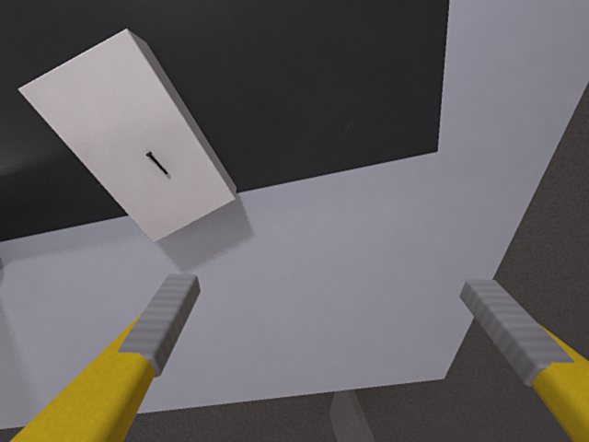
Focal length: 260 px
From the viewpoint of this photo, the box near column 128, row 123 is 20 centimeters away.
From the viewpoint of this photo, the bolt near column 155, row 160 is 21 centimeters away.
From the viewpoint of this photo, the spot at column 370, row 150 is 29 centimeters away.
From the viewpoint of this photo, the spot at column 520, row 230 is 143 centimeters away.
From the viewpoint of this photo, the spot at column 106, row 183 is 21 centimeters away.
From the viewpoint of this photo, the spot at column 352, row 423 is 143 centimeters away.
